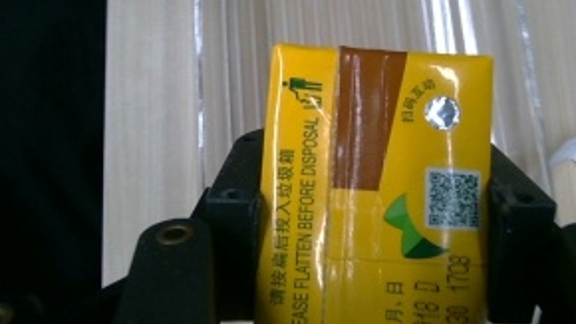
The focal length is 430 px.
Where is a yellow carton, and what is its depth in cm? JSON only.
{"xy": [378, 154], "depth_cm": 7.6}
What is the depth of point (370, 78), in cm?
7.7
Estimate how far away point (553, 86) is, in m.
0.28
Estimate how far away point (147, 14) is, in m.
0.27
